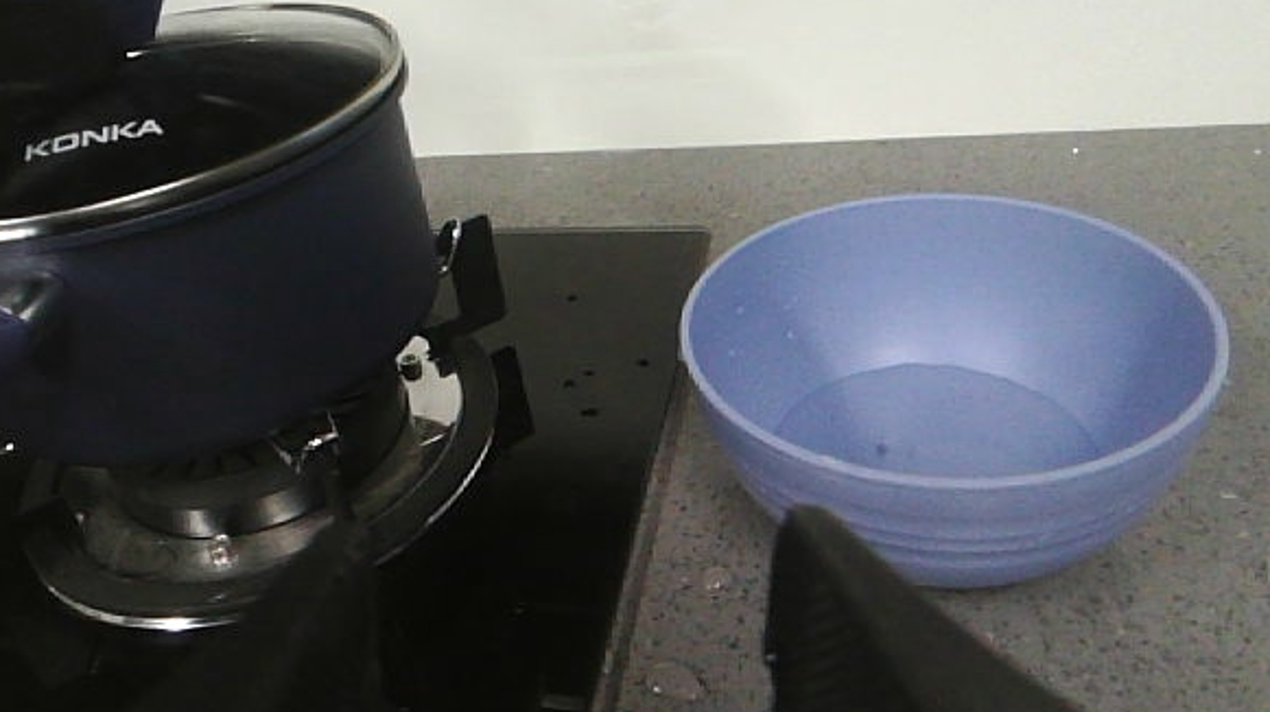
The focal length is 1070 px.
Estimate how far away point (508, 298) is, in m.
0.487
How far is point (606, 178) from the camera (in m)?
0.588
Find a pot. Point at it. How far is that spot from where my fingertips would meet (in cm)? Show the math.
Where the fingertips would meet: pixel (585, 590), depth ≈ 11.7 cm
Pot: pixel (156, 263), depth ≈ 27.9 cm
Forward = object depth - fingertip depth = 27.9 - 11.7 = 16.2 cm
Right of the fingertips ≈ -11.1 cm
Down from the fingertips ≈ -4.2 cm
Total distance = √(forward² + right² + down²) = √(16.2² + (-11.1)² + (-4.2)²) = 20.1 cm
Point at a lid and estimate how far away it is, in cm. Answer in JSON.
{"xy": [29, 169], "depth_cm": 28.7}
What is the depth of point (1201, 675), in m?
0.283
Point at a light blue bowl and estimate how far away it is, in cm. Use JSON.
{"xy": [980, 376], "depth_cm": 37.8}
